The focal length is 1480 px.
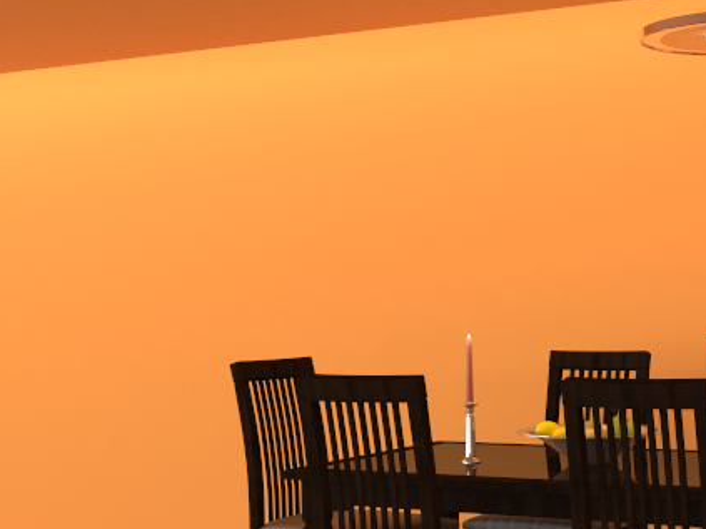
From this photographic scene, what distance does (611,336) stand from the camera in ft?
14.3

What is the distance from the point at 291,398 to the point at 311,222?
1.28 metres

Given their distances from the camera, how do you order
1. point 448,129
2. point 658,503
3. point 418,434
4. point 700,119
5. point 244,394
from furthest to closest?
point 448,129, point 700,119, point 244,394, point 418,434, point 658,503

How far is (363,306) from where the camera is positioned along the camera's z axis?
4842mm

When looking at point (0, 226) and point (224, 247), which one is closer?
point (224, 247)

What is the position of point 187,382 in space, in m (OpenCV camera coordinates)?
(-0.58, 0.42, 5.24)

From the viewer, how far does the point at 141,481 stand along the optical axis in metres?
5.35

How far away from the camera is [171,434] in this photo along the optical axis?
5275 mm

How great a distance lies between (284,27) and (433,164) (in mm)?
701

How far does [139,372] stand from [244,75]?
1122 mm

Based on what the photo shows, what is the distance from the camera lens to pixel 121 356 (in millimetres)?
5403

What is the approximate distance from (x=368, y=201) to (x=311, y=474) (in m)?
1.97

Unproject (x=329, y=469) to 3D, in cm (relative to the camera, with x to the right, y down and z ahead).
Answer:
(-5, 45, 322)

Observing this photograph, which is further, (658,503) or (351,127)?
(351,127)

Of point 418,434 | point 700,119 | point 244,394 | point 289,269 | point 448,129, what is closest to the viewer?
point 418,434

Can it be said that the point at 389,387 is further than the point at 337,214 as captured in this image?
No

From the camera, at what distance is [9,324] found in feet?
18.7

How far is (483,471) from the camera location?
10.2 ft

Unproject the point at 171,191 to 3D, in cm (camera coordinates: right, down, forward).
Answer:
(-63, -25, 528)

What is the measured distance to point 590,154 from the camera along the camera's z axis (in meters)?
4.41

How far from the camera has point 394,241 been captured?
478 centimetres

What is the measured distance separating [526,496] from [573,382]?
0.44m

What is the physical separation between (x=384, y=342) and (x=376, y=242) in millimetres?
324
